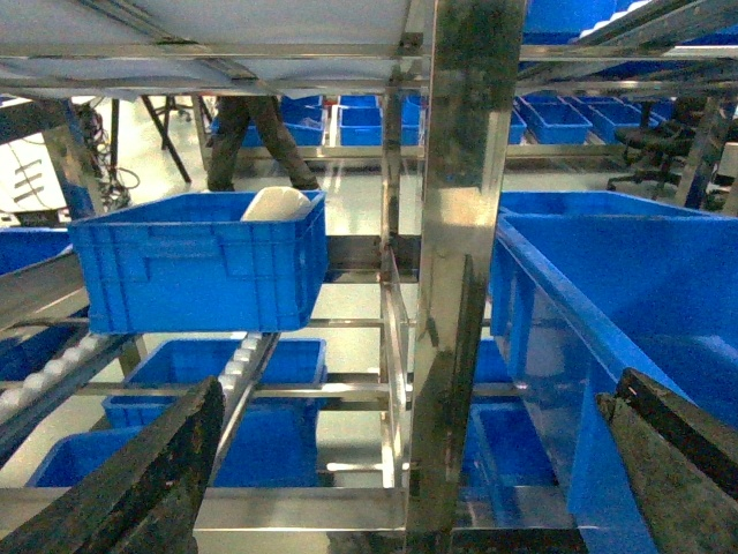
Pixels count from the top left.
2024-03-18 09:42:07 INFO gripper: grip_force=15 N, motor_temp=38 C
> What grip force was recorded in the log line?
15 N
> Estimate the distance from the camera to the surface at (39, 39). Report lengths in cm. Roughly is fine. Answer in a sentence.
The camera is 39 centimetres from the surface at (39, 39).
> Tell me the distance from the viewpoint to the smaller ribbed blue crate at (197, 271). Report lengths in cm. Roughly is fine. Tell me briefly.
Approximately 64 centimetres.
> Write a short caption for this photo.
Blue crates on a metal roller rack
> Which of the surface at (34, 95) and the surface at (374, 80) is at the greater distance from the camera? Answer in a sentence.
The surface at (34, 95) is the farther one.
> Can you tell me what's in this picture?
A metal rack with rollers holds blue plastic crates, with dark gripper fingers at the lower edges and a person's legs visible in the background.
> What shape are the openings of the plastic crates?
Rectangular
